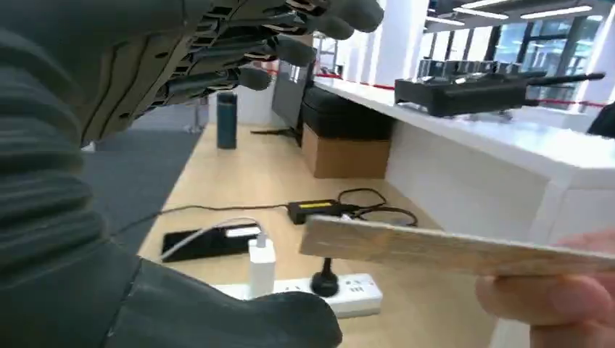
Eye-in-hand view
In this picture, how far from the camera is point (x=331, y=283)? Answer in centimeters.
Point (x=331, y=283) sits about 42.2 cm away.
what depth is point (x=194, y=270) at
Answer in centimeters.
It's about 49.1 cm away.
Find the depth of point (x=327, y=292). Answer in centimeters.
Point (x=327, y=292) sits about 41.9 cm away.
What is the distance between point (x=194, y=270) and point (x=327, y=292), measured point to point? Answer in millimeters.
Just about 219 mm.
